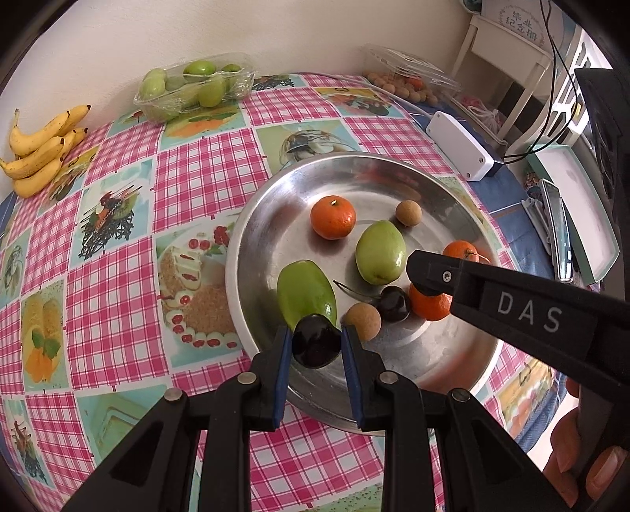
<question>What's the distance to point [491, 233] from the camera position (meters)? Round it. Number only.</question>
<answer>0.24</answer>
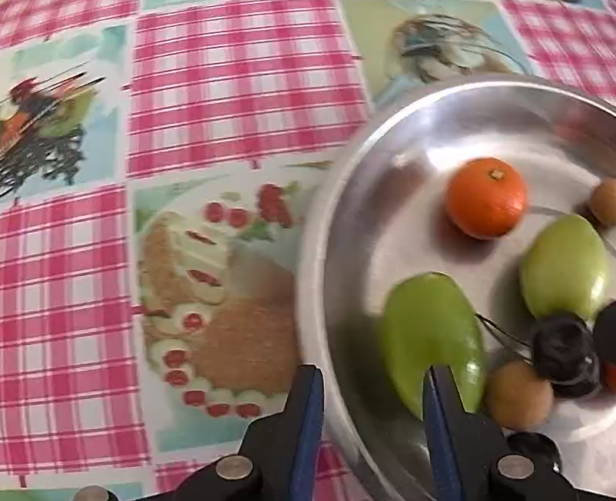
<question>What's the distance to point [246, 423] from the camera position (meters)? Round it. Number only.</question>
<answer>0.17</answer>
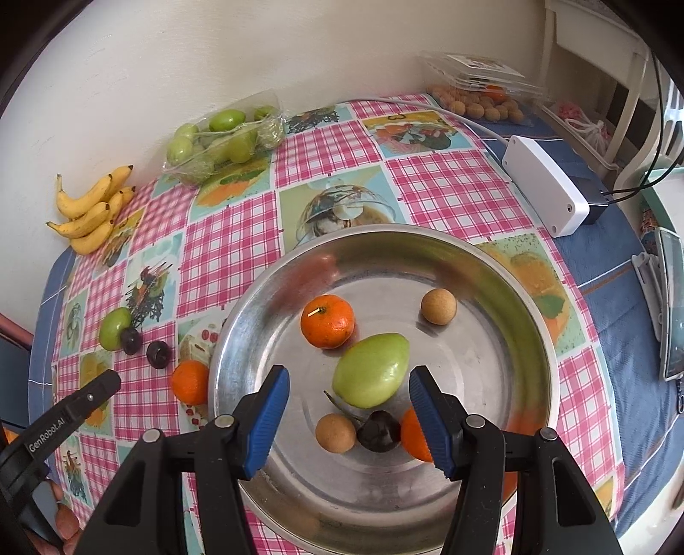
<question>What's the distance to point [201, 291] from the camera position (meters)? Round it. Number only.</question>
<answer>0.23</answer>
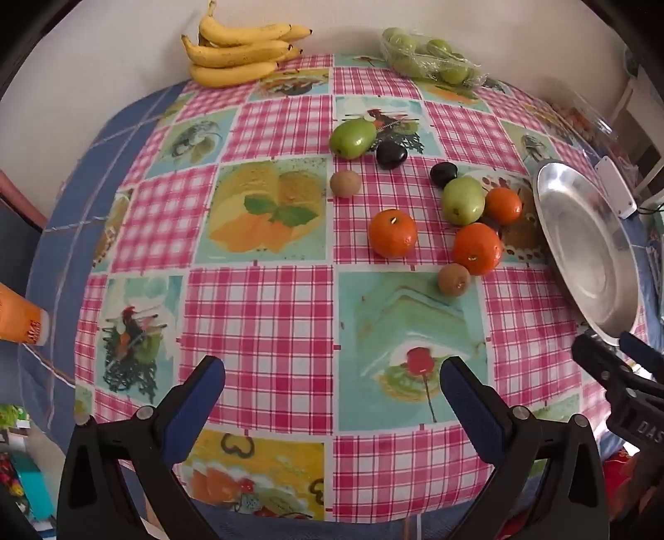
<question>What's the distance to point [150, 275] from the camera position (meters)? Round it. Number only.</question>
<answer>0.20</answer>
